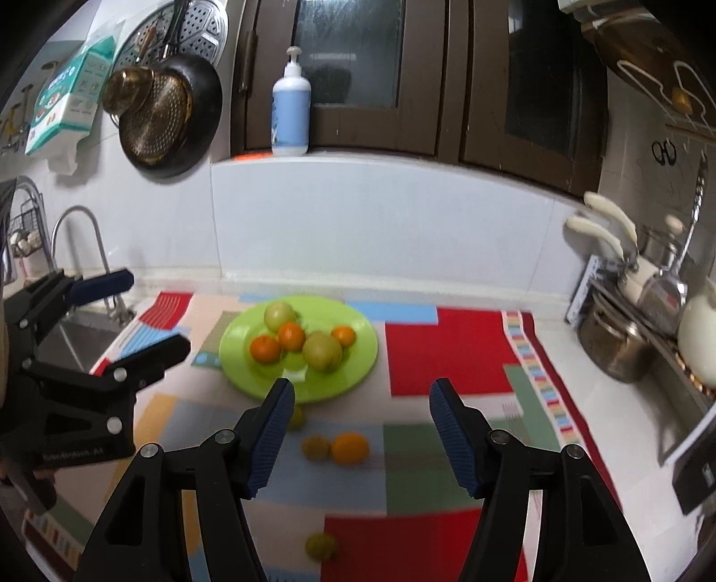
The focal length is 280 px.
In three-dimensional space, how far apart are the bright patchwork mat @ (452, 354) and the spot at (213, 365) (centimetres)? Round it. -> roughly 34 cm
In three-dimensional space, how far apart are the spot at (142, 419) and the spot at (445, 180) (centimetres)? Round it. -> roughly 53 cm
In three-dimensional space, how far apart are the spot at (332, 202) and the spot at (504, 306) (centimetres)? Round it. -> roughly 36 cm
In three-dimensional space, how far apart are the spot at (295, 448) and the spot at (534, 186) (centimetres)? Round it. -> roughly 57 cm
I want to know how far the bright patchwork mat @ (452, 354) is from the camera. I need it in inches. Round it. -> roughly 15 in
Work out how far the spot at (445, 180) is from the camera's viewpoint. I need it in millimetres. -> roughly 373 mm
